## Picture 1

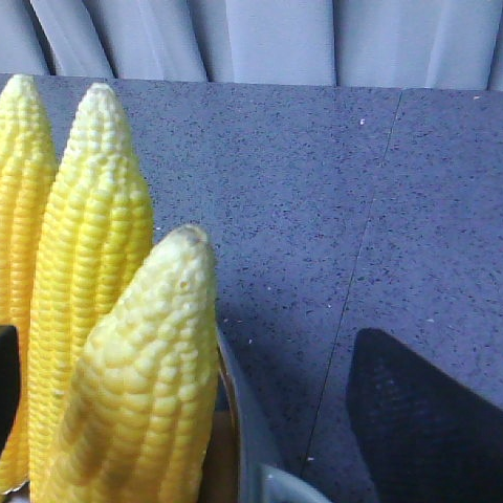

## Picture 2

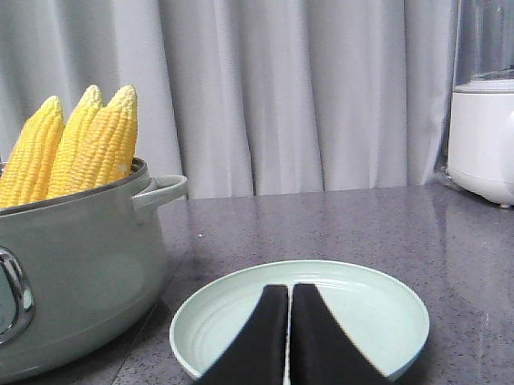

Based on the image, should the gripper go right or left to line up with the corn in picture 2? left
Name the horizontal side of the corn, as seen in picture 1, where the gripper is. right
